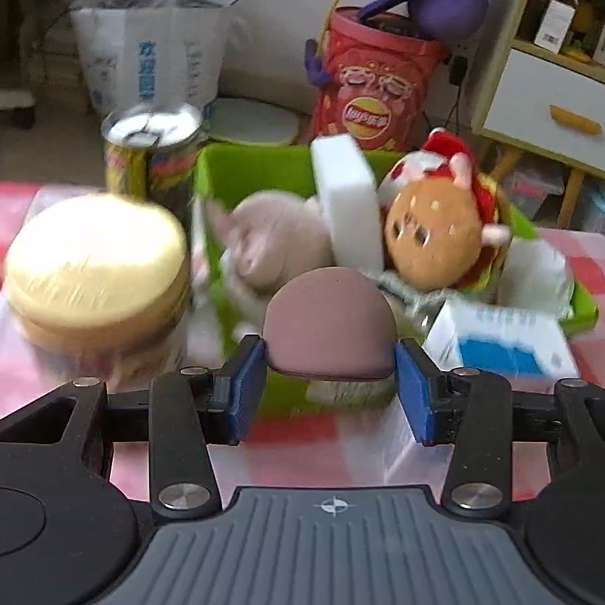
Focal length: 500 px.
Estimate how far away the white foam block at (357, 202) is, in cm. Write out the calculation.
Actual size ≈ 3.4 cm
Edge pixels: (322, 209), (378, 199)
Size in the image = √((378 − 322)² + (209 − 199)²) = 57 px
Distance from the camera = focal length × actual size ÷ size in the image = 500 × 3.4 ÷ 57 = 29.8 cm
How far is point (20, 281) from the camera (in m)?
0.17
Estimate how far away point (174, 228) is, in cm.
21.4
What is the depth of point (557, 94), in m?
0.90
